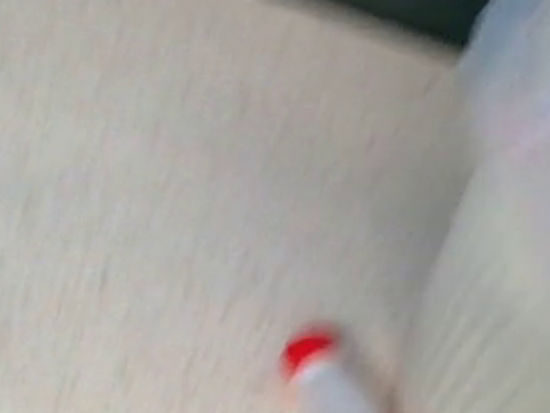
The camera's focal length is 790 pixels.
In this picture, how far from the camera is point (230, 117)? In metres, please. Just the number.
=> 0.516
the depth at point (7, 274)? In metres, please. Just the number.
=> 0.435
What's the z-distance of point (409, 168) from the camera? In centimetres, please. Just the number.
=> 50.9
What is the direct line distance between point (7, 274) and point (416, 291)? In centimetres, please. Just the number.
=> 23.2
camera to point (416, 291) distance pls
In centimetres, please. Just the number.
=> 46.0
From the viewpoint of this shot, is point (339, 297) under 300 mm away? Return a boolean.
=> false
